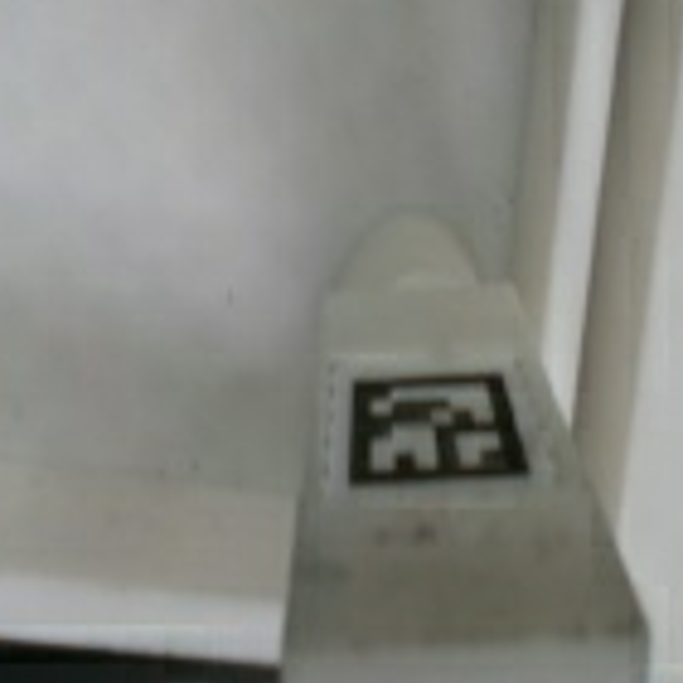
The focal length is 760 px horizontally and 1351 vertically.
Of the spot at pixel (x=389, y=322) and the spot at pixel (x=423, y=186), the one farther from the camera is the spot at pixel (x=423, y=186).
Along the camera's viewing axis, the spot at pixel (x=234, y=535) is 5.7 inches out.
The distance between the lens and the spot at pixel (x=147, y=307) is 5.8 inches.
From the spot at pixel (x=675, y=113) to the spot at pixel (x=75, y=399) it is 4.4 inches.
